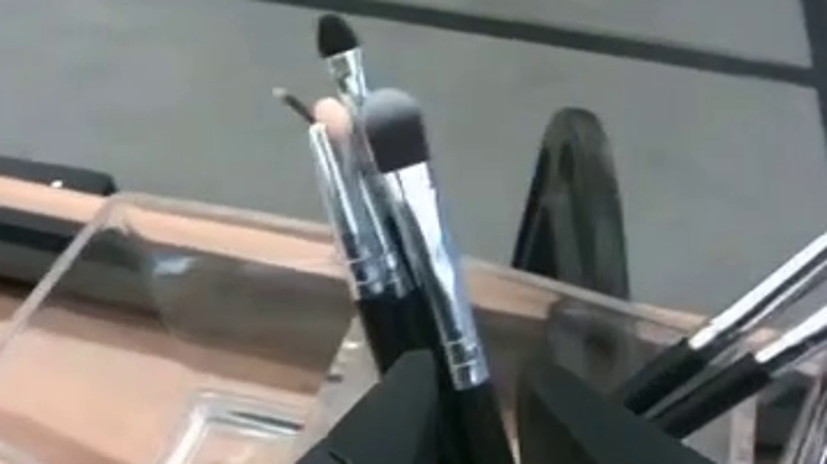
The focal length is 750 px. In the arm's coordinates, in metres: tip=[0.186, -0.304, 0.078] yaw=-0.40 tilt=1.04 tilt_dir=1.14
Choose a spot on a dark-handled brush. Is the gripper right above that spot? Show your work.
Dark-handled brush: pixel (419, 301)
Spot straight below the gripper: (470, 400)
Gap right in the image ≈ -0.008 m
Gap up in the image ≈ 0.015 m
Image right, in the arm's axes = (cos(yaw), sin(yaw)) = (cos(-0.40), sin(-0.40)) = (0.921, -0.389)
Image up, in the arm's axes = (-sin(yaw), cos(yaw)) = (0.389, 0.921)
Move = gap right × image right + gap up × image up = -0.008 × (0.921, -0.389) + 0.015 × (0.389, 0.921) = (-0.002, 0.017) m
New position = tip + move = (0.186, -0.304) + (-0.002, 0.017) = (0.184, -0.287) m
Length of the move = √((-0.002)² + 0.017²) = 0.017 m
Lined up (within 0.02 m)? 0.017 < 0.02, so yes
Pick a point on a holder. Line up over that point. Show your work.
Holder: pixel (137, 414)
Spot straight below the gripper: (470, 400)
Gap right in the image ≈ -0.079 m
Gap up in the image ≈ 0.040 m
Image right, in the arm's axes = (cos(yaw), sin(yaw)) = (cos(-0.40), sin(-0.40)) = (0.921, -0.389)
Image up, in the arm's axes = (-sin(yaw), cos(yaw)) = (0.389, 0.921)
Move = gap right × image right + gap up × image up = -0.079 × (0.921, -0.389) + 0.040 × (0.389, 0.921) = (-0.057, 0.068) m
New position = tip + move = (0.186, -0.304) + (-0.057, 0.068) = (0.129, -0.236) m
Length of the move = √((-0.057)² + 0.068²) = 0.089 m
Lined up before moving (within 0.02 m)? 0.089 ≥ 0.02, so no
